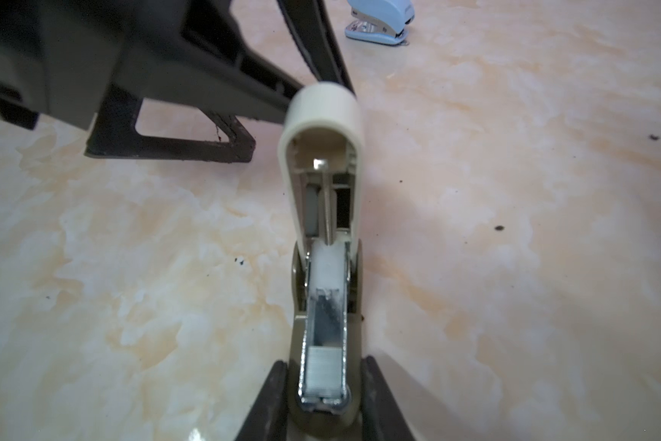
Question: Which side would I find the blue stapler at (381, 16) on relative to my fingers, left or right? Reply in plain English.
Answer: In this image, the blue stapler at (381, 16) sits on the gripper's right.

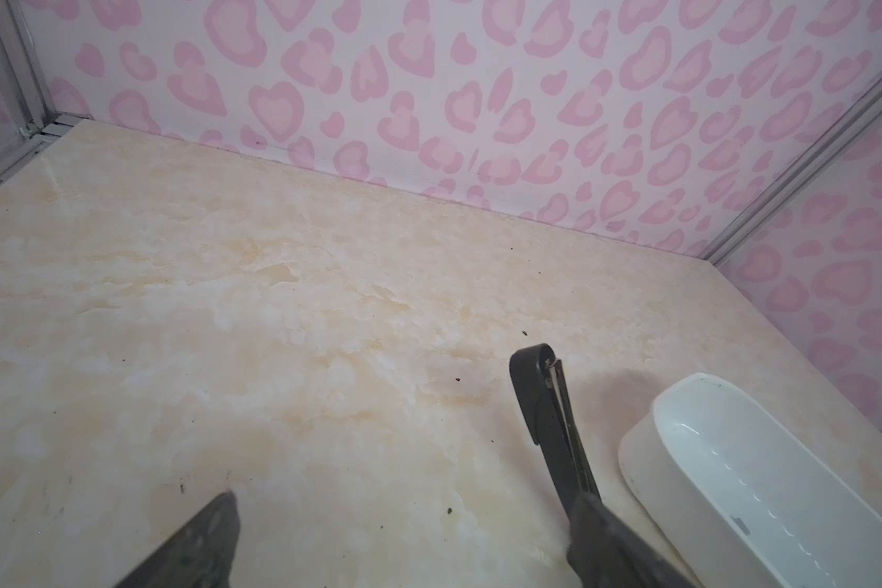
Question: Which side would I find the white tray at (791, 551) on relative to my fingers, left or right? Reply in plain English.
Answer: In this image, the white tray at (791, 551) sits on the gripper's right.

